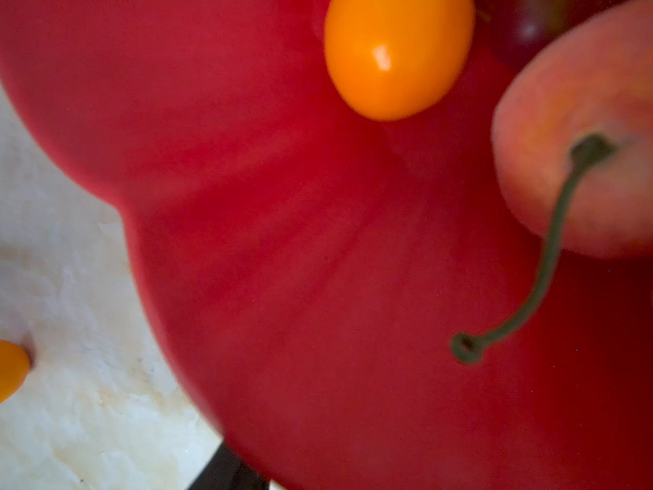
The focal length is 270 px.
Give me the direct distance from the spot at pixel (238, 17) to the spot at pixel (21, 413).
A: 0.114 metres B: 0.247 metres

B

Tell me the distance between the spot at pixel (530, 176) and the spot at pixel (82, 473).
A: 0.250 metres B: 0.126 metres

A

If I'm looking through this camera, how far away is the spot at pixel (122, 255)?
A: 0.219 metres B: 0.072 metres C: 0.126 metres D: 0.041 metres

C

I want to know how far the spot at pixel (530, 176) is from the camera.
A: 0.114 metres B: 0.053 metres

B

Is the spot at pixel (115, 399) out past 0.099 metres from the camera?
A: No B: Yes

B

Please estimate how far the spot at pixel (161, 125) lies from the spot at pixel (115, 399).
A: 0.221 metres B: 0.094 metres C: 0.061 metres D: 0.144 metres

D

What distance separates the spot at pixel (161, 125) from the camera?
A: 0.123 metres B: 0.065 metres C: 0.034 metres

B

